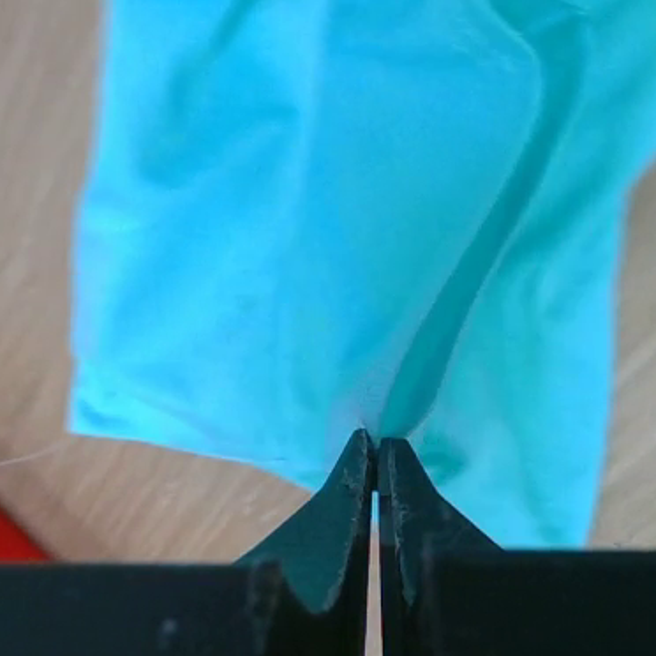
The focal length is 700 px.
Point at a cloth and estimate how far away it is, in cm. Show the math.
Pixel: (372, 147)
Edge pixels: (99, 114), (620, 242)
Size in pixels = sqrt((620 - 99)^2 + (242 - 114)^2) = 536 px
Real size: about 17.0 cm
Depth = focal length * real size / size in pixels = 700 * 17.0 / 536 = 22.2 cm
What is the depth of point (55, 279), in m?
0.303
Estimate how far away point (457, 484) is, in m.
0.235
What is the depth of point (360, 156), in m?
0.213
